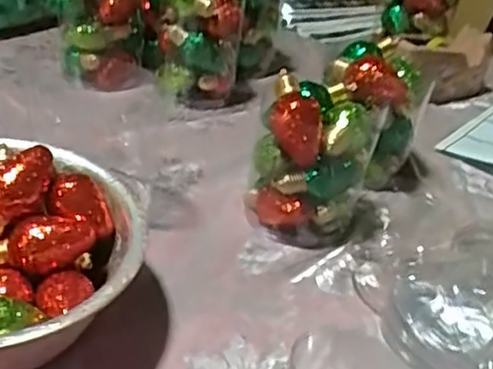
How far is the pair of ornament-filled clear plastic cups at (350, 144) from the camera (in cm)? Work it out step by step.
Endpoints: (374, 42), (289, 244)
Actual size ≈ 25.9 cm
Size in the image = √((374 - 289)² + (244 - 42)²) = 219 px
Focal length ≈ 630 px
Distance = focal length · actual size / size in the image = 630 · 25.9 / 219 = 74.5 cm
